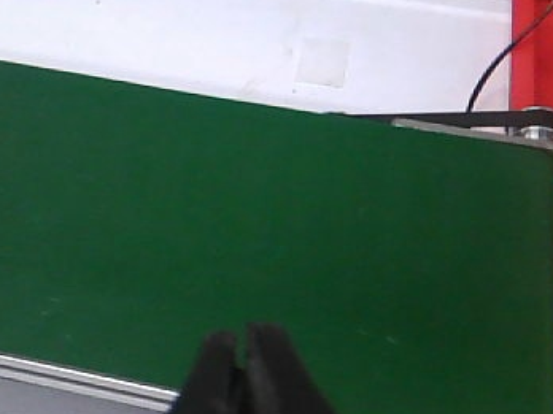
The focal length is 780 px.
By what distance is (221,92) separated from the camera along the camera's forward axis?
47.4cm

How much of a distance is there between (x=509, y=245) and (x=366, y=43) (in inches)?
8.35

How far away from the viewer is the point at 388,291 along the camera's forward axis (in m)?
0.319

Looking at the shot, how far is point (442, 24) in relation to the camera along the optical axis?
516 millimetres

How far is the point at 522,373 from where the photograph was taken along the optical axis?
0.301 meters

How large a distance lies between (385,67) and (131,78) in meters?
0.159

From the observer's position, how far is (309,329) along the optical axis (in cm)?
30.8

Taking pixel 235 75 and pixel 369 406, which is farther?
pixel 235 75

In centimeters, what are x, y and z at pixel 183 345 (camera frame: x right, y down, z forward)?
(-3.6, 5.3, 30.3)

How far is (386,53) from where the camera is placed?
49.9 centimetres

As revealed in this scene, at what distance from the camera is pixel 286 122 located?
14.45 inches

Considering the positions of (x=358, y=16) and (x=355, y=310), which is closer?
(x=355, y=310)

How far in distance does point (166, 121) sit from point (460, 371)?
171 mm

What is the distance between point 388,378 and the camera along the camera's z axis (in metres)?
0.299

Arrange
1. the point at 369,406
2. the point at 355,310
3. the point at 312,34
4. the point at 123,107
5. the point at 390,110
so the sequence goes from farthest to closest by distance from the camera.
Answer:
the point at 312,34, the point at 390,110, the point at 123,107, the point at 355,310, the point at 369,406

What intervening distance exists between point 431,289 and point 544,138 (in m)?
0.102

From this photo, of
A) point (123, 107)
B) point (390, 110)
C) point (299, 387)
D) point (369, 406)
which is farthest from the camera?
point (390, 110)

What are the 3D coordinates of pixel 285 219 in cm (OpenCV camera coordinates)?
(0.4, 0.5, 33.7)

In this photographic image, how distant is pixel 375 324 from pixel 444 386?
34mm

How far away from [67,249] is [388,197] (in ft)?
0.458

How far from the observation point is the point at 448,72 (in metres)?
0.491

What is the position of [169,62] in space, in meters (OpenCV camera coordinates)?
(-0.068, -0.091, 0.488)
